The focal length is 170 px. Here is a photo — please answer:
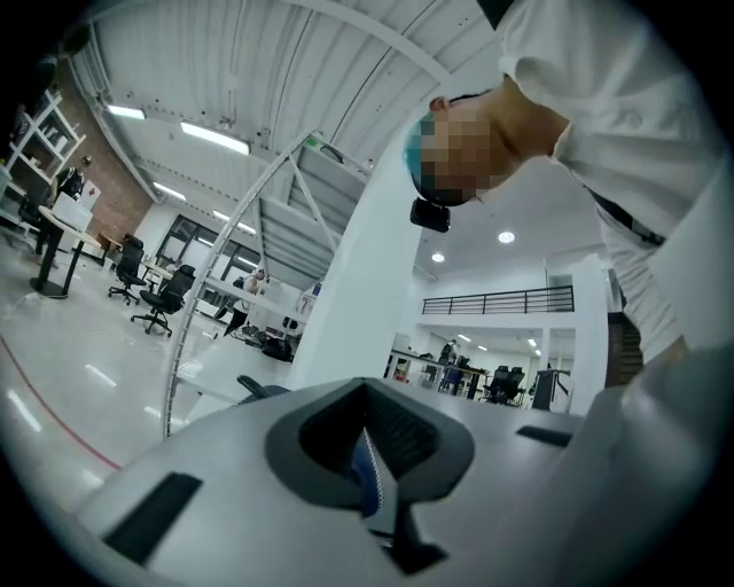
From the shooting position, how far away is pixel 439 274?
291.29 inches

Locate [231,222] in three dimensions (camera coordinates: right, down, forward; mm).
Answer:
(-499, -267, 530)

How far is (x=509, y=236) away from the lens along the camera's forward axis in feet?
13.63

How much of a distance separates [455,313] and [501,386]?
10.782 feet

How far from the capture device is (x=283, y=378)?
91.4cm

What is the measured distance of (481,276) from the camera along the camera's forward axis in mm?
5653

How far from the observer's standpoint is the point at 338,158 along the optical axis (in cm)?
82.5

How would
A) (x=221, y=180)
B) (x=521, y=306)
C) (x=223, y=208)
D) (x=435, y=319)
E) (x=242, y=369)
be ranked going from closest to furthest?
(x=242, y=369)
(x=221, y=180)
(x=223, y=208)
(x=521, y=306)
(x=435, y=319)

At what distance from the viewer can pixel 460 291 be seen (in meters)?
6.24

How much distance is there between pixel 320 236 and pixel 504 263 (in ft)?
21.72

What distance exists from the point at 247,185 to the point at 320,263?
2.97m

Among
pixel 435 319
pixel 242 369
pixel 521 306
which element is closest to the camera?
pixel 242 369

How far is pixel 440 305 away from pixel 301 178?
277.96 inches

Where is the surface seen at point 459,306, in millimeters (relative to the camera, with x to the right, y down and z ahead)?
(3581, 481, 6046)

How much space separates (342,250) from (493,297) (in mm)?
6260

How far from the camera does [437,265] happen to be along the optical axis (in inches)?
275.20

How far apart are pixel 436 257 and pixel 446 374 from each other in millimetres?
4597

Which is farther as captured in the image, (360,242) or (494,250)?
(494,250)

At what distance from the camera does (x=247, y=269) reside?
4586 millimetres

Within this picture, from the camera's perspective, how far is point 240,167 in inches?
85.39

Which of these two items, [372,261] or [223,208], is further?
[223,208]

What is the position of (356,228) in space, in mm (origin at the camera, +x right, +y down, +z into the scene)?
(-28, -229, 584)
